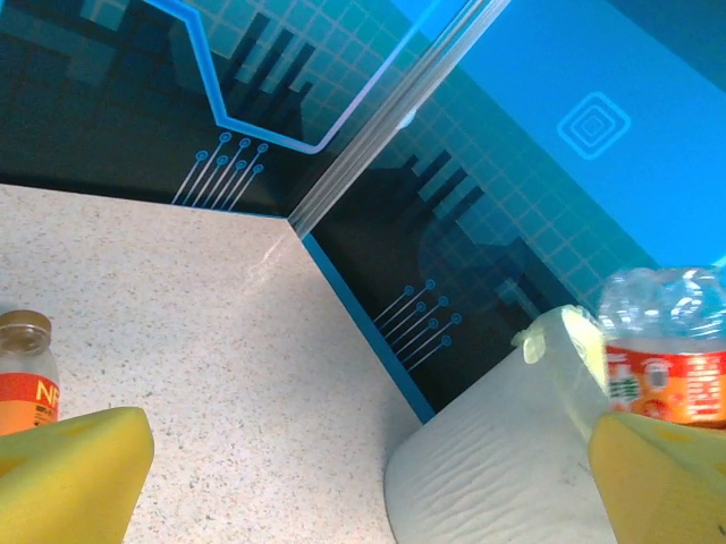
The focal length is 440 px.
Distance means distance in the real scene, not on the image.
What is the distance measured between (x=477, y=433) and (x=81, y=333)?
1.358 feet

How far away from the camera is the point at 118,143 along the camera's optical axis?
1.758 feet

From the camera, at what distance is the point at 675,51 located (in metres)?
0.57

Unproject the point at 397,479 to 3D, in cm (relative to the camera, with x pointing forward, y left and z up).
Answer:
(54.1, -4.3, -25.7)

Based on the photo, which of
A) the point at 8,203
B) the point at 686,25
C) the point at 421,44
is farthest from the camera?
the point at 421,44

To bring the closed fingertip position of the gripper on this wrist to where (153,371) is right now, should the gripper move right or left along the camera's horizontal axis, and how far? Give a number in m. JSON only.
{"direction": "left", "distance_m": 0.216}

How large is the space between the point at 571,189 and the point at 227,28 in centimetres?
50.8

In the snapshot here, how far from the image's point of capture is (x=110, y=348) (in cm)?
43.4

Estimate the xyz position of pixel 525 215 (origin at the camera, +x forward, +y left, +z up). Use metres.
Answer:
(0.680, -0.251, 0.086)

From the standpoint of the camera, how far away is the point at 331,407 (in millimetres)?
590

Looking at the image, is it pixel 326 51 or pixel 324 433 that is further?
pixel 326 51

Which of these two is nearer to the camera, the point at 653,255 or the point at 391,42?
the point at 653,255

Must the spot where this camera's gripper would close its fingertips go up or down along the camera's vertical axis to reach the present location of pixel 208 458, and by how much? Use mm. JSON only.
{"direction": "down", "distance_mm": 148}

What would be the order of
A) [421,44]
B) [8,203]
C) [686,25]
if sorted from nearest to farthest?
1. [8,203]
2. [686,25]
3. [421,44]

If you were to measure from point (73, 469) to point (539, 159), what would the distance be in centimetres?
70.2

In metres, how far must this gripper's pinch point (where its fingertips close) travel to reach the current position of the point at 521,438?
0.39

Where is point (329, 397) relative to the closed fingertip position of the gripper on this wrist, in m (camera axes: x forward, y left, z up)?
(0.507, 0.047, -0.137)

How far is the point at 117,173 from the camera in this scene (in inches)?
22.40

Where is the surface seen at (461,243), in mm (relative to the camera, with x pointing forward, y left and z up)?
(738, -164, 47)

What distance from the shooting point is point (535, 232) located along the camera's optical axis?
26.46 inches

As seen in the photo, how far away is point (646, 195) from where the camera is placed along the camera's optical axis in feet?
1.94

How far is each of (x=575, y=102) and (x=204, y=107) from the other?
0.52 meters

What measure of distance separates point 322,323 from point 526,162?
405 millimetres

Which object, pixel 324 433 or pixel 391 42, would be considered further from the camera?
pixel 391 42

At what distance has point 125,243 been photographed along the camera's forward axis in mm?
540

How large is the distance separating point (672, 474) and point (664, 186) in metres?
0.64

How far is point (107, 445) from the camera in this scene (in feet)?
0.26
